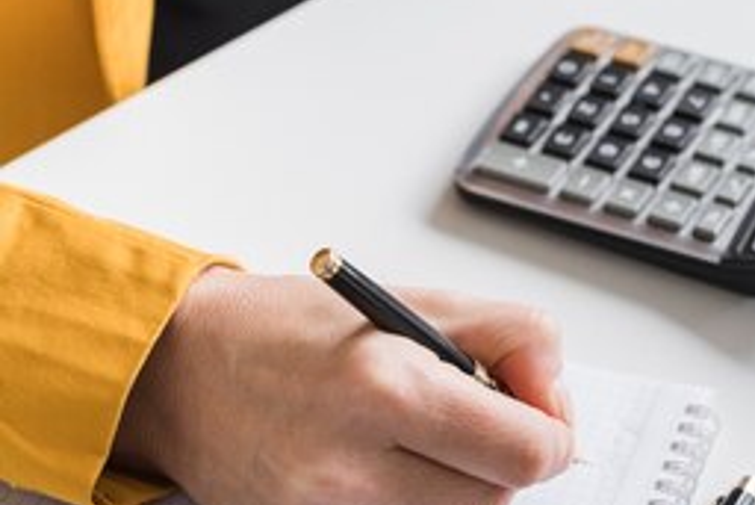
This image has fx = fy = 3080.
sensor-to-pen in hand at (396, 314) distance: 85 cm
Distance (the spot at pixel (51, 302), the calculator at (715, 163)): 22 cm
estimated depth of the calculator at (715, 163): 98 cm
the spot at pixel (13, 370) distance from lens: 88 cm
